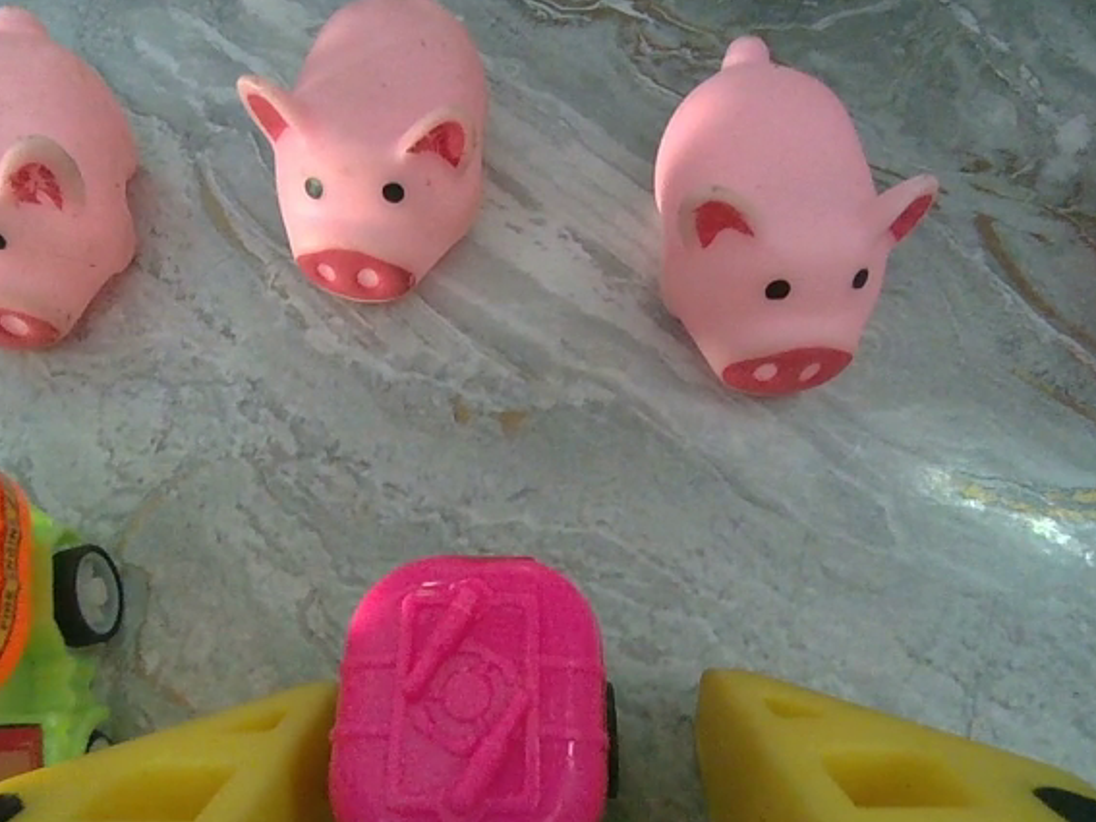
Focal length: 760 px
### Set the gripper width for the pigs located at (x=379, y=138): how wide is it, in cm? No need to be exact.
Around 4 centimeters, I'd say.

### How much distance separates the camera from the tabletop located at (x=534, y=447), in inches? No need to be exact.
That's 4 inches.

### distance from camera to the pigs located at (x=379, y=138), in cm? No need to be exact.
About 10 centimeters.

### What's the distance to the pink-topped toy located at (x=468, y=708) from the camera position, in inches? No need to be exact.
Estimated at 3 inches.

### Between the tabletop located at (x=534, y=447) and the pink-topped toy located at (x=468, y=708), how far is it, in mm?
I'd say 50 millimeters.

